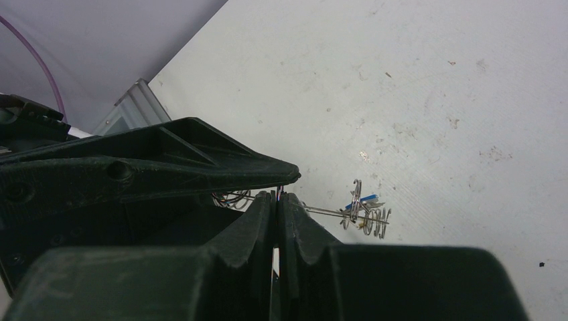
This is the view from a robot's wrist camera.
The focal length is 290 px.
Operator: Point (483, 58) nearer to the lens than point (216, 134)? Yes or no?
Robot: no
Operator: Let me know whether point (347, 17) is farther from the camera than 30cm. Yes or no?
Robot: yes
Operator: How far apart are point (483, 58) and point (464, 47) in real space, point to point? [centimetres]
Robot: 3.3
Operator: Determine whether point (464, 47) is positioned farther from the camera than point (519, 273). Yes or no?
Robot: yes
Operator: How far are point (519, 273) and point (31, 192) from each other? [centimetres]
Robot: 47.4
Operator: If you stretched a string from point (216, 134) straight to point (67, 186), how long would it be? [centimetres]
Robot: 7.8
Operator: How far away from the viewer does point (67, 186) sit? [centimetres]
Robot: 11.2
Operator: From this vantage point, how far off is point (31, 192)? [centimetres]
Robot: 10.7
